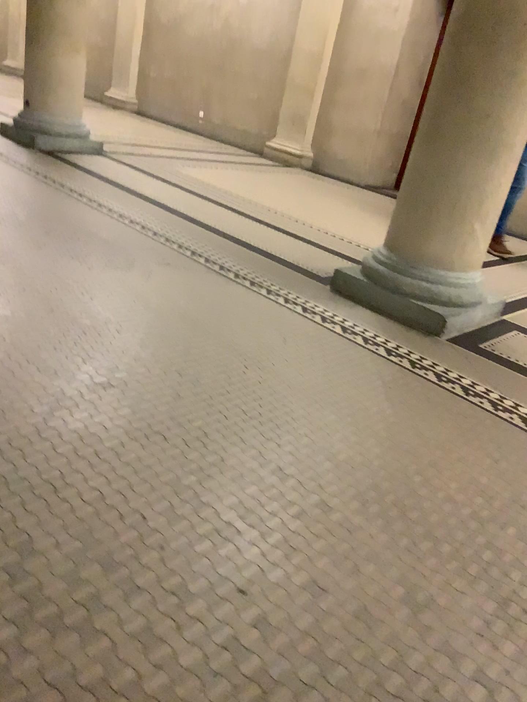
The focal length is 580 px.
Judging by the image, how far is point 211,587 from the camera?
4.01 feet

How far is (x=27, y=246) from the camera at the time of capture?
120 inches

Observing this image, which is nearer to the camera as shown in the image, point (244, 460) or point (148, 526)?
point (148, 526)

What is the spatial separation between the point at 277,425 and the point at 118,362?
61 cm

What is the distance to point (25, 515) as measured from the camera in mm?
1312

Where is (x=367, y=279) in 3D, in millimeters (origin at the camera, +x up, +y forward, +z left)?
(349, 3199, -576)

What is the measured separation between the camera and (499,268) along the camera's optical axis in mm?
4277

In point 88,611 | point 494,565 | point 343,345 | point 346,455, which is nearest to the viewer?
point 88,611

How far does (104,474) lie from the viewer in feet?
4.87

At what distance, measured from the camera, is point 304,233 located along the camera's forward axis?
4453 mm

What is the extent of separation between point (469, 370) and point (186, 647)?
192 cm

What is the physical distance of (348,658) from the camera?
3.71 ft

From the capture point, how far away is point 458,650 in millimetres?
1205

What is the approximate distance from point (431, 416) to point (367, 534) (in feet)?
2.56

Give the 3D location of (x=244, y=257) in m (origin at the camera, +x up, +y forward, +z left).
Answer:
(0.53, 3.60, 0.11)

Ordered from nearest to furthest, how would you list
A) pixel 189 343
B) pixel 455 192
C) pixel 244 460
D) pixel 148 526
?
1. pixel 148 526
2. pixel 244 460
3. pixel 189 343
4. pixel 455 192

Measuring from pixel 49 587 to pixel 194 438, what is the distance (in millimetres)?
644

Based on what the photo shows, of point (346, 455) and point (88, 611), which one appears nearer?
point (88, 611)

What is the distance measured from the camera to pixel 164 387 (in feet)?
6.40

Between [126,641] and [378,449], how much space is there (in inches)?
40.3

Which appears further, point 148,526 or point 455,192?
point 455,192

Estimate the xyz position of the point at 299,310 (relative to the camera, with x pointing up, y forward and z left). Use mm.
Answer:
(167, 2916, -183)

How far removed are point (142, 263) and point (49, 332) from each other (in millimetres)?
1066
